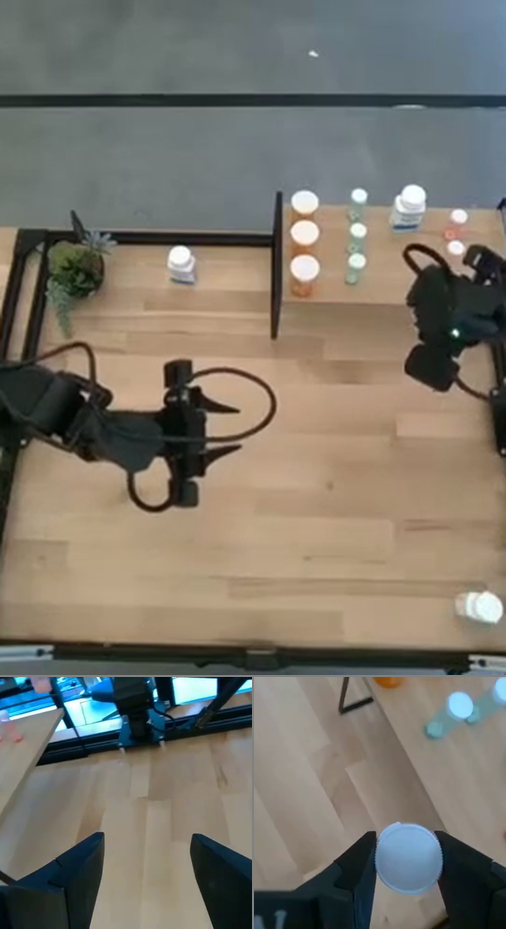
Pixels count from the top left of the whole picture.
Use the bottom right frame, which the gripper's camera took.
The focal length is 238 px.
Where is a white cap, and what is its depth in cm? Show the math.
Position in the image: (380, 865)
Edges: (405, 893), (412, 823)
Span in the image = sqrt((412 - 405)**2 + (893 - 823)**2) = 70 px
Actual span ~ 2.7 cm
Depth = focal length * actual span / span in the image = 238 * 2.7 / 70 = 9.2 cm
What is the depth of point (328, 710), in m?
0.408
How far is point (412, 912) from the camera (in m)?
0.405
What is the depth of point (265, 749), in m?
0.376
